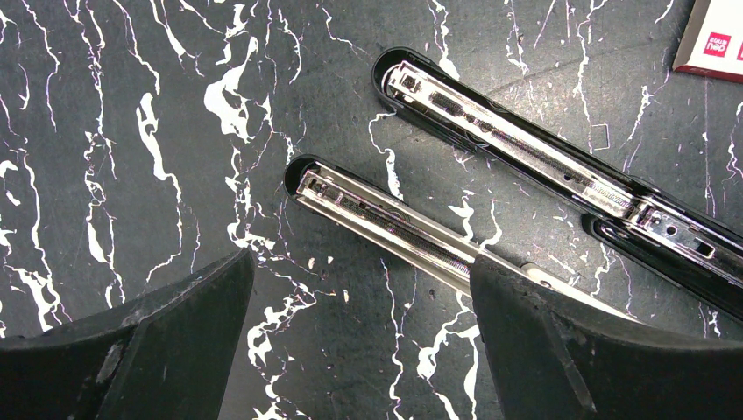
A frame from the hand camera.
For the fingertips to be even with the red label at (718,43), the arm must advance 90 mm.
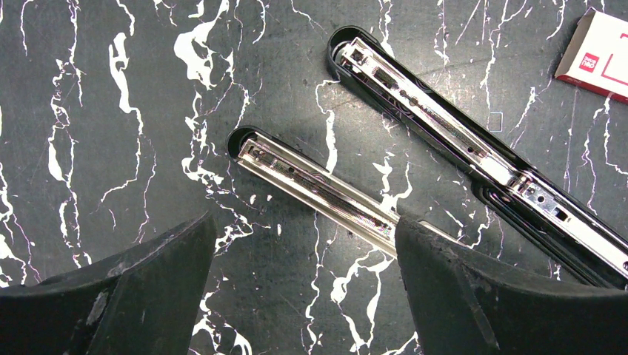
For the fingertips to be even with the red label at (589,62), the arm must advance 98 mm.
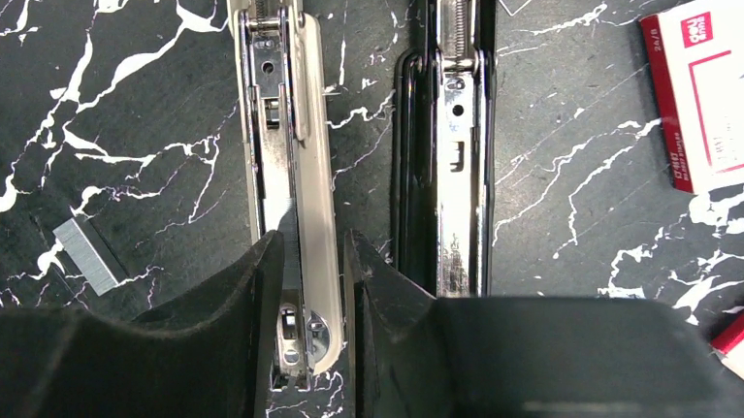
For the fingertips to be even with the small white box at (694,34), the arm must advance 50 mm.
